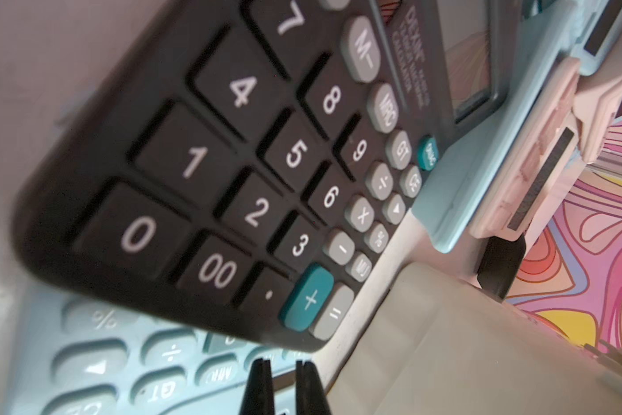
If the image is rotated 180 degrees, which side of the black calculator at (243, 156) does the light blue calculator at (105, 386) end up on: right or left?
1: right
2: left
1: right

Suppose the black calculator at (243, 156) and the light blue calculator at (105, 386) swapped positions. From the camera's view, which side of the light blue calculator at (105, 386) would the black calculator at (243, 156) sit on, right or left?
1: right
2: left
2: left

